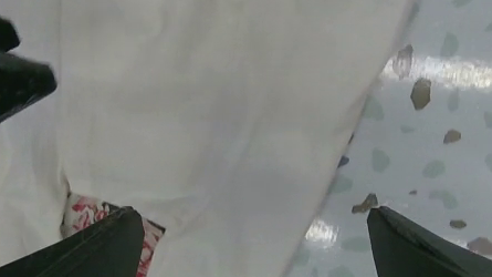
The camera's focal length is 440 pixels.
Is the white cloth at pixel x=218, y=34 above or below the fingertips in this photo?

Above.

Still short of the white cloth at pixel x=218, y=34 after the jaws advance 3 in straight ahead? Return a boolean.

True

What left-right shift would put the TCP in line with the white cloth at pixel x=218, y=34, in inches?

Left: 1.0 in.

